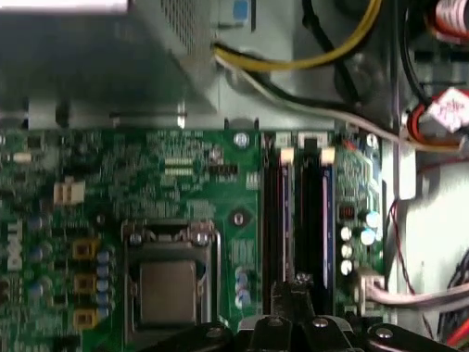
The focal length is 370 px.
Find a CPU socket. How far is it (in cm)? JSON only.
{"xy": [172, 268], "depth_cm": 19.5}
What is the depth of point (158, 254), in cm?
19.5
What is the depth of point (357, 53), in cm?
21.5
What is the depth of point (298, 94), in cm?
21.4
